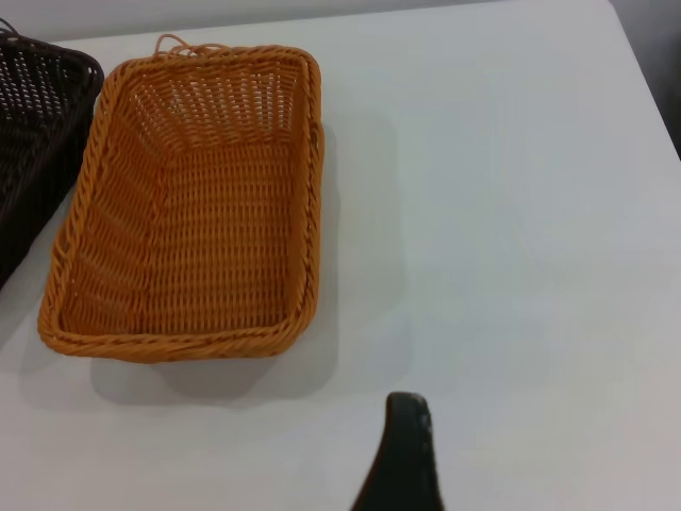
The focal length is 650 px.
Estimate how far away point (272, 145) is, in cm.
64.0
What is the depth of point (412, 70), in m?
0.688
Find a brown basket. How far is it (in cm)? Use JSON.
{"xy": [193, 203], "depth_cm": 60.8}
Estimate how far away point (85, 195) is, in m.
0.527
